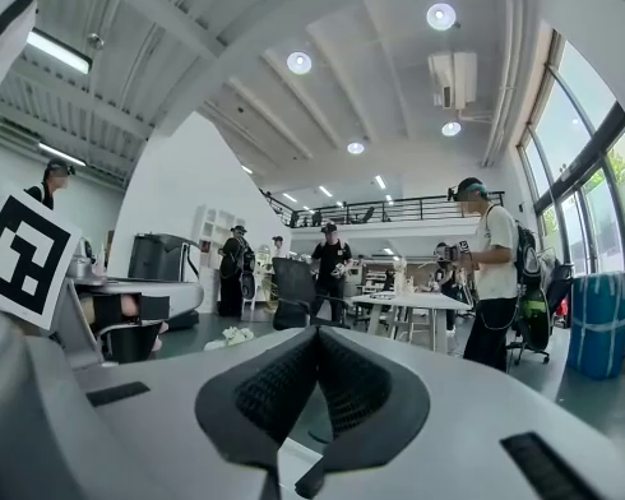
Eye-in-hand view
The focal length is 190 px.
Query: what depth is the point at (364, 130) at
Give it in meters. Leave out the unit.
Result: 5.49
Query: How far is the point at (367, 63) from me, looking through this camera (meters)? Leave out the unit.
Result: 3.25
Query: Find the real distance, not the image one, between the point at (214, 151) and the point at (367, 63). Give it in meters. Leave out the unit.
Result: 4.06
Query: Report the depth value at the point at (214, 151). Give it in meters. Leave out the unit.
Result: 3.31
Query: Work out how far the point at (448, 163) is from the camera's viewpoint. Give it in meters. Leave out the unit.
Result: 4.63
Query: Checking: how far is the point at (287, 116) from the point at (216, 237) (meters)? Leave out the unit.
Result: 4.59
Query: Which is closer to the camera if you compare the point at (160, 140) and the point at (216, 237)?
Result: point at (160, 140)
